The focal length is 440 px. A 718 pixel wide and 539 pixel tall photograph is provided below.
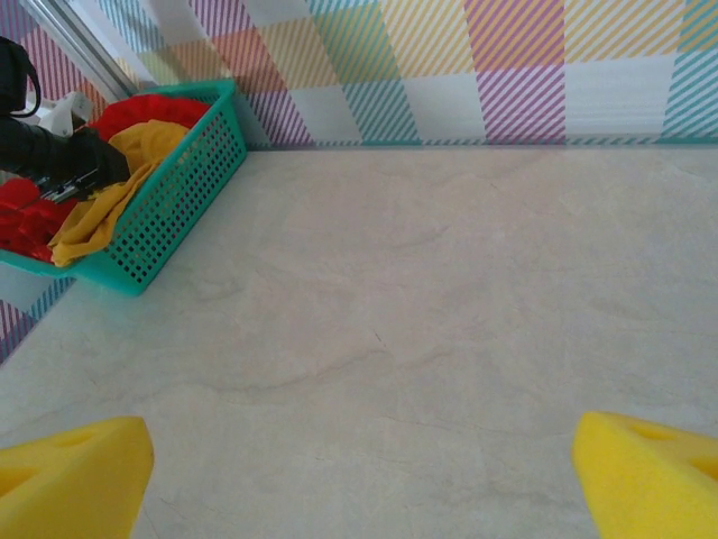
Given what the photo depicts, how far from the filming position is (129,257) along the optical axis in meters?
0.54

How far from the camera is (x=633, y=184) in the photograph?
1.317 ft

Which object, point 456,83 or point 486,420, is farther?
point 456,83

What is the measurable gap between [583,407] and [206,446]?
318 millimetres

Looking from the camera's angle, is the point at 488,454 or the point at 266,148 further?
the point at 266,148

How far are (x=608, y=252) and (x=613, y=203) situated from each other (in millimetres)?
55

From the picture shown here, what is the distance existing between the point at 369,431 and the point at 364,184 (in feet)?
0.99

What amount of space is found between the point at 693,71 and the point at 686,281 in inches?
7.46

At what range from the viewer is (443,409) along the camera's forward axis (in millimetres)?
343

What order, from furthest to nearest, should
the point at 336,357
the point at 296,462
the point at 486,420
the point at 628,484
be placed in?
the point at 336,357 → the point at 296,462 → the point at 486,420 → the point at 628,484

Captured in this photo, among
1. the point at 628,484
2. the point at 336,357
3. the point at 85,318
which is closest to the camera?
the point at 628,484

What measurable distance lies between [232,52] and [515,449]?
0.58 m

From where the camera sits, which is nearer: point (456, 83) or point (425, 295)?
point (425, 295)

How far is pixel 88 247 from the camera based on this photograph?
0.48 metres

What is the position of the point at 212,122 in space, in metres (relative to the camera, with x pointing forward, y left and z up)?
(0.594, 0.191, 0.200)

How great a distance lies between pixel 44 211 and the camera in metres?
0.60

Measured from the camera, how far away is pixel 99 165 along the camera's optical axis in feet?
1.72

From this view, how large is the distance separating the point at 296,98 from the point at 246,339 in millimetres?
345

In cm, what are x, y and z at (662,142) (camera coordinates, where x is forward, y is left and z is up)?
(43.5, -30.8, 12.9)

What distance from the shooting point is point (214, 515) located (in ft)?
1.18

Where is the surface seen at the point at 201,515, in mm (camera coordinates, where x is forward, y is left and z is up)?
(364, 127, -204)

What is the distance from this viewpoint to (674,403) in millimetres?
289

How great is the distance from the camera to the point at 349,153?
595 mm
